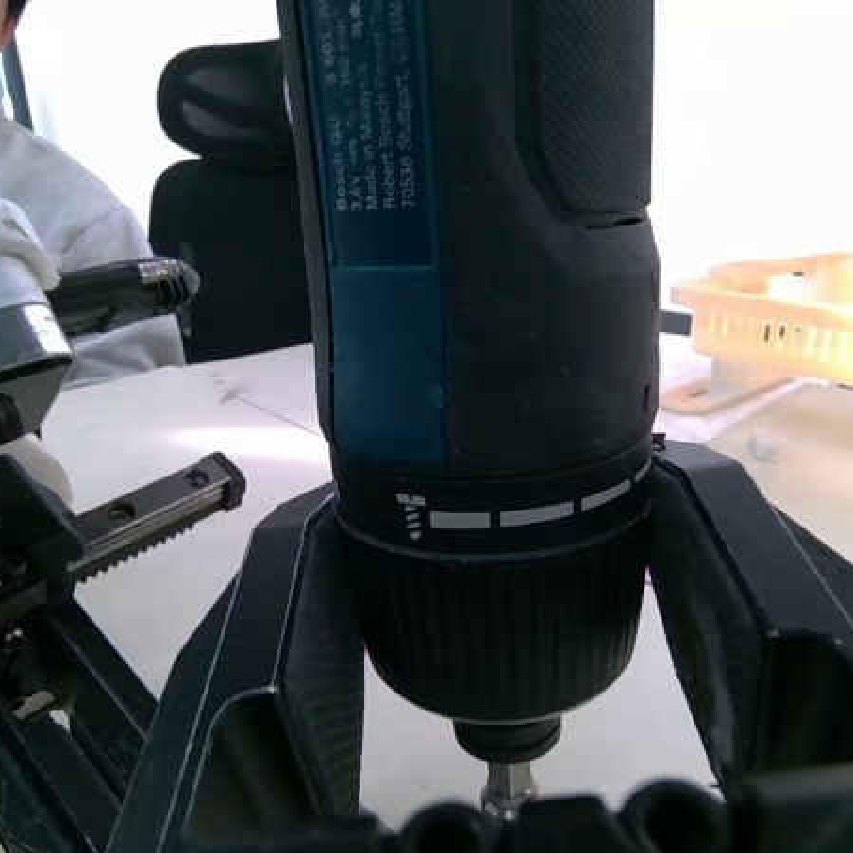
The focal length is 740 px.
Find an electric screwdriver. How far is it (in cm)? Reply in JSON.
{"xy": [472, 136], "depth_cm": 6.3}
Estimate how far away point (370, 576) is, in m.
0.082
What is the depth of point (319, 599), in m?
0.075
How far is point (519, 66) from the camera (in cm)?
6.2
